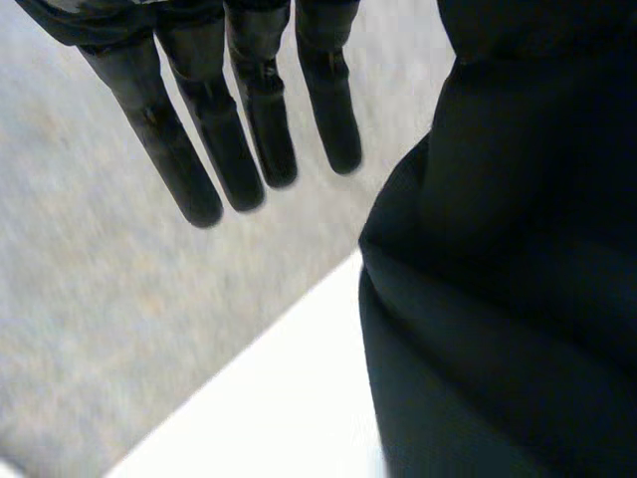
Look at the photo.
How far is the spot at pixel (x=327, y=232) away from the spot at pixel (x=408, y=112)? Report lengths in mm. Roughly 243 millimeters.
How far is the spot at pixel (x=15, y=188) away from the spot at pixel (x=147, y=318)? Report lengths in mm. Roughly 231 millimeters.
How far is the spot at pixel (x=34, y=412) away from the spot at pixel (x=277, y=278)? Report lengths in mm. Roughly 368 millimeters.
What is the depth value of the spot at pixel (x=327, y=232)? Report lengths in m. 0.620 meters or so.
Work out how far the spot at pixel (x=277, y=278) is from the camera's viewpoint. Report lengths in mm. Depth: 600 millimeters.
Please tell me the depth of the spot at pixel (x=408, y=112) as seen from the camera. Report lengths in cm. Around 64.6 centimeters.
